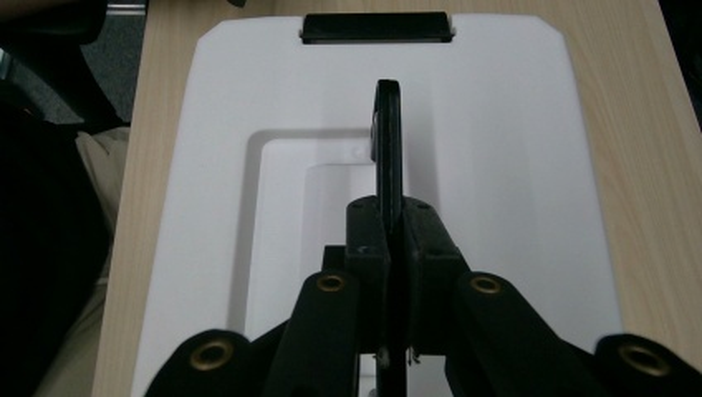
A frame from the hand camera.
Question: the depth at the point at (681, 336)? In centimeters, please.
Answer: 32.8

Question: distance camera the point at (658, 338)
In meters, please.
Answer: 0.327

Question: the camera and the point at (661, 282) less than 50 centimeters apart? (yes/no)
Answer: Yes.

